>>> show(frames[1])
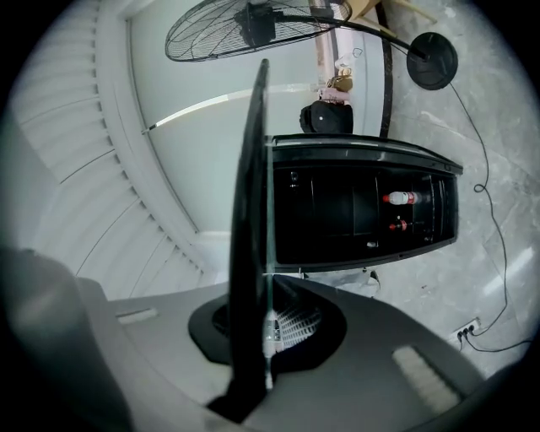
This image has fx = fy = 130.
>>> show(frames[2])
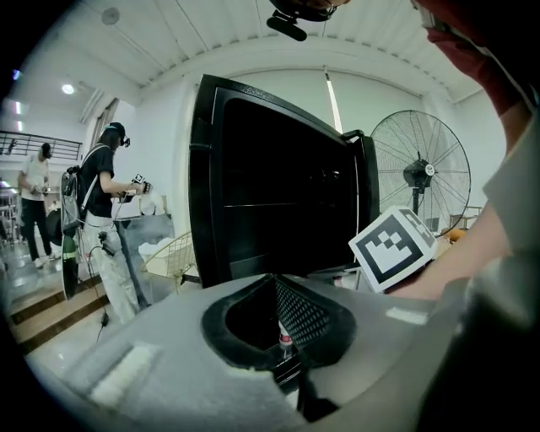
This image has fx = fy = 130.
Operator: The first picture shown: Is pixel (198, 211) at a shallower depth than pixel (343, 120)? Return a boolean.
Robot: False
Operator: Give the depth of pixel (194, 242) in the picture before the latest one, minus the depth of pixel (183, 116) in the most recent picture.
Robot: 86 centimeters
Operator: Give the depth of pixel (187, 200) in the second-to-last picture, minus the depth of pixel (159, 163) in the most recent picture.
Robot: 53 centimeters
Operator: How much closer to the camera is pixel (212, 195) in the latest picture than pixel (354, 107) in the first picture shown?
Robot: 58 centimeters
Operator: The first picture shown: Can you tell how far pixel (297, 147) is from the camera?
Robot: 34 centimeters
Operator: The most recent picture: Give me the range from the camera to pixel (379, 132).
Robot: 55 centimeters
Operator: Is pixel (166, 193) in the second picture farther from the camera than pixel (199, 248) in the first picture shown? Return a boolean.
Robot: False
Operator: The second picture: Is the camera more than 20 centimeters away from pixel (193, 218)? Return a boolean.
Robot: False
